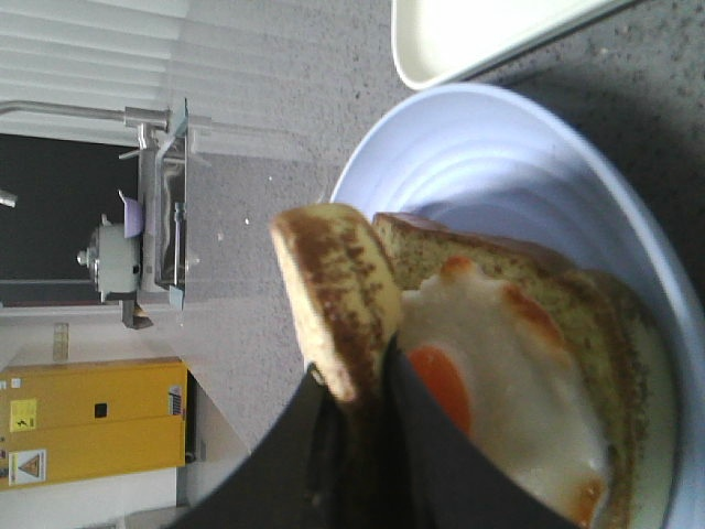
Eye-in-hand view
- How far ahead of the fingertips, in the direction they point, is the bread at (596, 311)? A rough figure will do. Answer in a sentence.
- Along the tool axis, the bread at (596, 311) sits beyond the tool tip by 2 cm.
- With 30 cm more along my pointing direction, would I still be short of the white tray at (444, 39)? Yes or no?
- no
- Is the tool tip left of the white tray at (444, 39)? Yes or no?
- yes
- The bread at (596, 311) sits on which side of the fingers, left or right? Answer in a sentence.
- With respect to the fingers, the bread at (596, 311) is located on the right.
